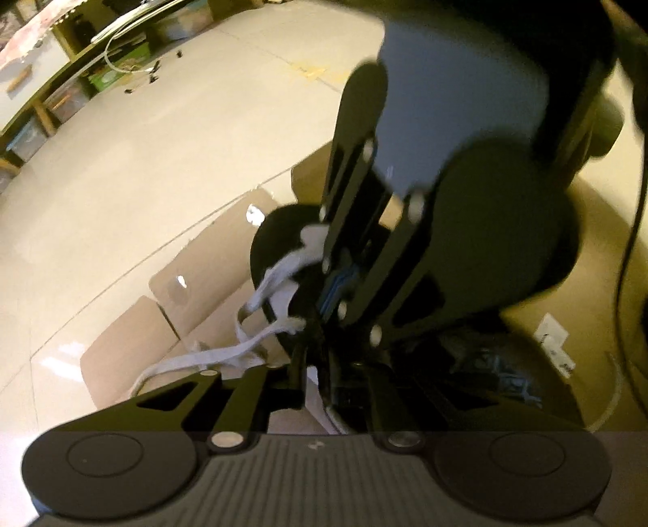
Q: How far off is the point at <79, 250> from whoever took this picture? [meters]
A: 0.339 m from the camera.
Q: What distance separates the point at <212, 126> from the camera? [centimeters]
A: I'd say 38.5 cm.
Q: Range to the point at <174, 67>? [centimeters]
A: 59.9 cm, roughly.
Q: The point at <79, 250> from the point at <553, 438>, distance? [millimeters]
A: ~500 mm
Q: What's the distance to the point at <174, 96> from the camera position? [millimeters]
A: 486 mm or so.
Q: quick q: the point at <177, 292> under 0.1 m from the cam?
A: No.
